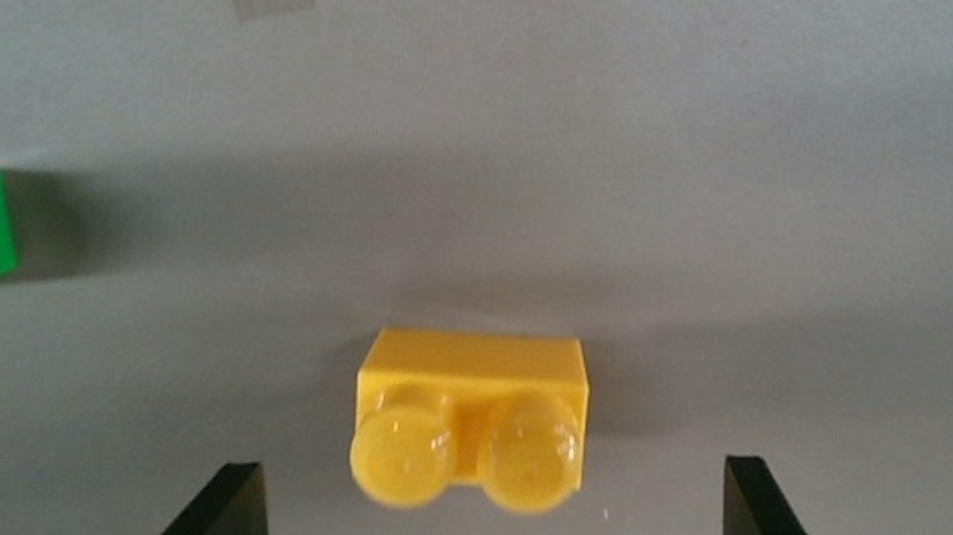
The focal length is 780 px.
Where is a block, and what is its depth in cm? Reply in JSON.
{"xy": [454, 408], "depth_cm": 20.6}
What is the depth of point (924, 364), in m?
0.25
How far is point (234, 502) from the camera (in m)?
0.14
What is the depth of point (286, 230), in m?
0.23
